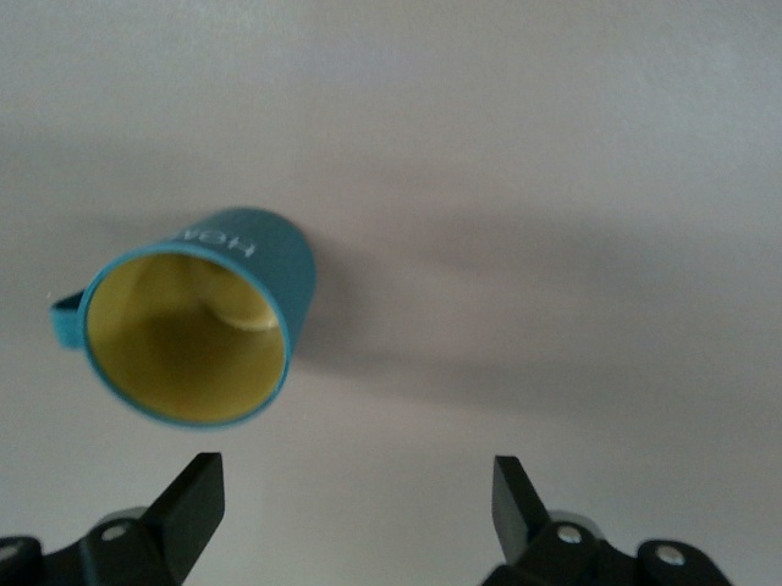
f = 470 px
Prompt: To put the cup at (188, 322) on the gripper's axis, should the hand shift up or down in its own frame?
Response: up

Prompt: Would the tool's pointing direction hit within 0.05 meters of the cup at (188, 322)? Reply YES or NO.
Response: NO

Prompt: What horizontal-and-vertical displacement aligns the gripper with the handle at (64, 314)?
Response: left 0.130 meters / up 0.047 meters

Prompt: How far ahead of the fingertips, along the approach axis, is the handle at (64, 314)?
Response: 0.044 meters

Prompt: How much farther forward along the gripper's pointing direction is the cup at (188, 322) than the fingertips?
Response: 0.103 meters

